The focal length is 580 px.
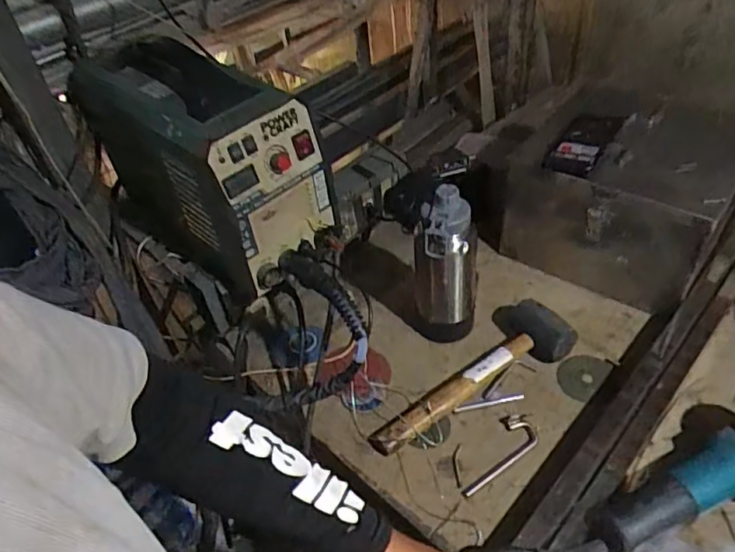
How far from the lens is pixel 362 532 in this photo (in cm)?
47.9

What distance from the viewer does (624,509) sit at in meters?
0.660

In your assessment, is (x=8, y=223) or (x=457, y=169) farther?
(x=457, y=169)

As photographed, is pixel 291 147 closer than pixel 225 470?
No

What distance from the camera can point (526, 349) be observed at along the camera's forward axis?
87.1 centimetres

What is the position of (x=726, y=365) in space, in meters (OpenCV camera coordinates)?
(0.519, 0.130, 0.833)

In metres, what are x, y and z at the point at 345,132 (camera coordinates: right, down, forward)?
(-0.062, -0.400, 1.608)

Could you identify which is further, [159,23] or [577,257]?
[577,257]

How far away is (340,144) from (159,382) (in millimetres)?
1255

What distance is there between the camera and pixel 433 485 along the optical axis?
0.756m

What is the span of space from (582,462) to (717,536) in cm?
16.8

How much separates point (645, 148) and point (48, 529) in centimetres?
91.4

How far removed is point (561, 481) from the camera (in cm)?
69.4

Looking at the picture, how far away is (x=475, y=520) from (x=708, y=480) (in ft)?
0.897

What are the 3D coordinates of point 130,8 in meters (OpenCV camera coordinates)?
(-0.297, -0.335, 0.723)

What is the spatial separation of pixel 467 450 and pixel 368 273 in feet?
1.293

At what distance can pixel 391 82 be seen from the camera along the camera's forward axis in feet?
6.309

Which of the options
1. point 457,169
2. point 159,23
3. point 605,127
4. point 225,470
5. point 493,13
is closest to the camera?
point 225,470

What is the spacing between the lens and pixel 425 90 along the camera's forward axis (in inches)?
74.93

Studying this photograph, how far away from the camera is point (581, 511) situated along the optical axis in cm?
69.9

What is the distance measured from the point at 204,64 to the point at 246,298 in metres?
0.313

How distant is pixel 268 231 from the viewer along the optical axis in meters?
0.717

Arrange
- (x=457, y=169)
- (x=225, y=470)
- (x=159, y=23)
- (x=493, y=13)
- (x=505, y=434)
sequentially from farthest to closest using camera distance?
(x=493, y=13), (x=457, y=169), (x=505, y=434), (x=159, y=23), (x=225, y=470)
